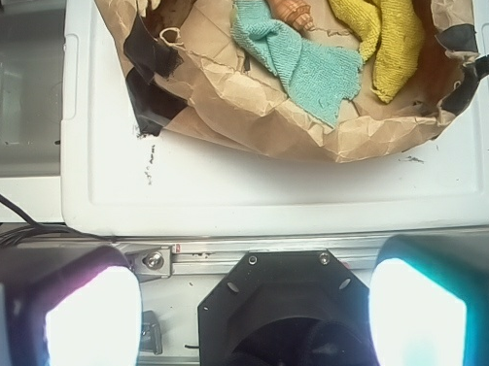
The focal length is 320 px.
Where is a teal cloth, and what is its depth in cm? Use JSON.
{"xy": [304, 61], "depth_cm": 30.2}
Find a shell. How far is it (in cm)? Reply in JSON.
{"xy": [286, 3], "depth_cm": 28.8}
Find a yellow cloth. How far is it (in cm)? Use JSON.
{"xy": [378, 12], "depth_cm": 28.2}
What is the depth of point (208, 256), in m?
0.306
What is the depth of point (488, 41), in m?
0.295
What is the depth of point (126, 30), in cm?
20.8
